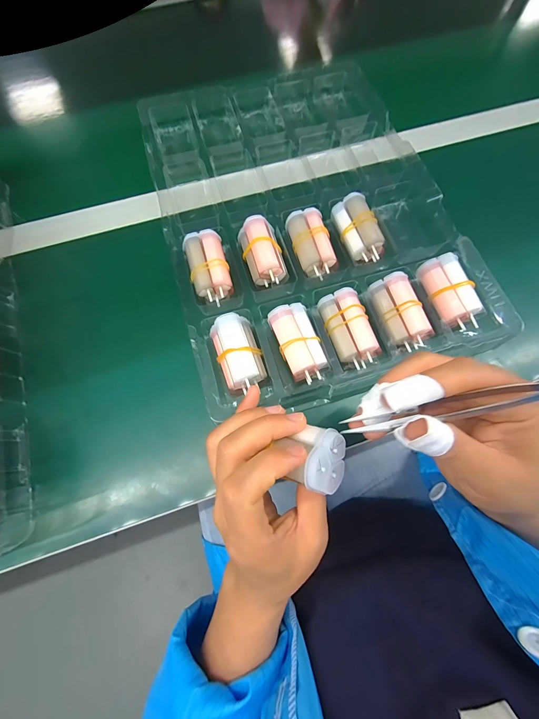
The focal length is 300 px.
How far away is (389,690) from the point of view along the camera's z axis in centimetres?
16.2

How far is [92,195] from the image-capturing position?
201.7cm

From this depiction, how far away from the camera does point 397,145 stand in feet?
1.154

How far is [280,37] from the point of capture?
121.8 centimetres

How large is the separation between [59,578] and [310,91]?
1141 millimetres

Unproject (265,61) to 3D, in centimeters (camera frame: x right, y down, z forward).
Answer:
(-1.7, -127.3, 129.1)

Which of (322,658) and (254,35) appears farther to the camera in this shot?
(254,35)

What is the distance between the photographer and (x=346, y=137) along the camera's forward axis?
38.6cm

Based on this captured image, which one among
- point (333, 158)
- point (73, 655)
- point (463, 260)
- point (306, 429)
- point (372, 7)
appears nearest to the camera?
point (306, 429)

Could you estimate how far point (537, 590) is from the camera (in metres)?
0.167

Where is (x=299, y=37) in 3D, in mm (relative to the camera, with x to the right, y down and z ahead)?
(120, -1303, 1220)

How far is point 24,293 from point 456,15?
184.9cm

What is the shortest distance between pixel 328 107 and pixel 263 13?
4.126ft

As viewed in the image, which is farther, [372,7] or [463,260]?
[372,7]

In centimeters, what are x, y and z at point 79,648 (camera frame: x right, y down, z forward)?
(-45.8, 69.5, 72.6)

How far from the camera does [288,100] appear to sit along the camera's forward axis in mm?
396

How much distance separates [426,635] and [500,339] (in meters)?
0.223

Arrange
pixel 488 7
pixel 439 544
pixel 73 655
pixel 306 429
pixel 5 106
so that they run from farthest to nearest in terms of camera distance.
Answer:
pixel 5 106, pixel 488 7, pixel 73 655, pixel 439 544, pixel 306 429

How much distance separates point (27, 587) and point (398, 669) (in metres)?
0.975

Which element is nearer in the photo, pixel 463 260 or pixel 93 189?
pixel 463 260

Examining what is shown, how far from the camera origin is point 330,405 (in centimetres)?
26.9

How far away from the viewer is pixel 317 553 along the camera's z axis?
18.7 centimetres

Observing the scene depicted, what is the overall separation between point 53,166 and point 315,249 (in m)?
2.392
